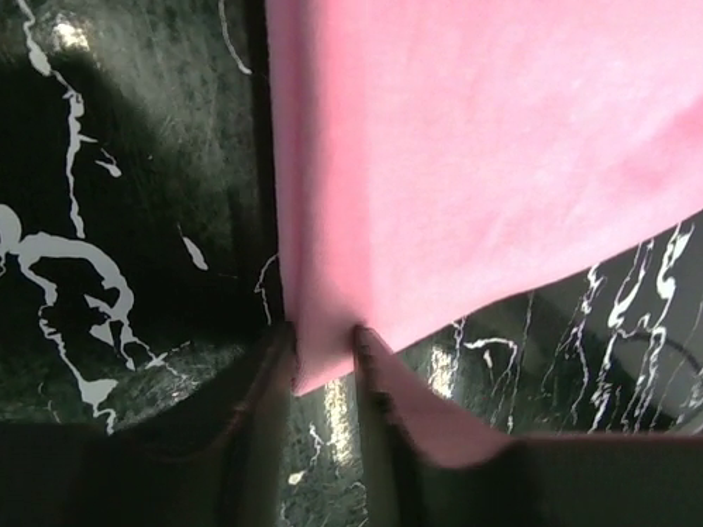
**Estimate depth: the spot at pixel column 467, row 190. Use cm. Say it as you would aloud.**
Fifteen centimetres

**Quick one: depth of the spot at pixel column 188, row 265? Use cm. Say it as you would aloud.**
Thirteen centimetres

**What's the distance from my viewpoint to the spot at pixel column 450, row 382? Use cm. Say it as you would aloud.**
Twenty-one centimetres

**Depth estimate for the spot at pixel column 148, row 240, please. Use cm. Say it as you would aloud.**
Twelve centimetres

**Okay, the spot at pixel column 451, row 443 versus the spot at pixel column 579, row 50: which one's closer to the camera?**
The spot at pixel column 451, row 443

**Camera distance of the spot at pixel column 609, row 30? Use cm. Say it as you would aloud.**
Sixteen centimetres

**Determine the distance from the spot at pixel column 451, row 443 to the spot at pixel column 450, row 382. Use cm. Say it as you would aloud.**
Fourteen centimetres

